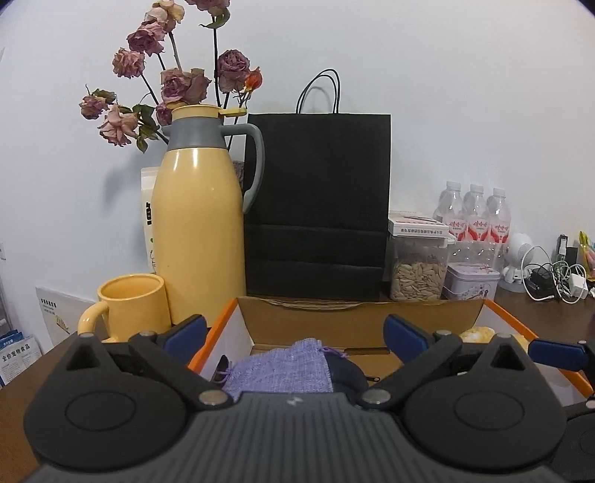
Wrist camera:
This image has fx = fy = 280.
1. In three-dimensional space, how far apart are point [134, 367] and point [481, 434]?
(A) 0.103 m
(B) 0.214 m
A
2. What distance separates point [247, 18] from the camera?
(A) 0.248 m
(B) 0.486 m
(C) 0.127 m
B
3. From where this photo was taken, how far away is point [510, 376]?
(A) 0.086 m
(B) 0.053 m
B
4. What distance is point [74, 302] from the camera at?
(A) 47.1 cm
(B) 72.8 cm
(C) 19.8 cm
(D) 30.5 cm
B
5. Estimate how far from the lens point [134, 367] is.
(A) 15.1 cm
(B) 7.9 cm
B
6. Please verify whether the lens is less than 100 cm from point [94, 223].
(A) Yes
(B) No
A
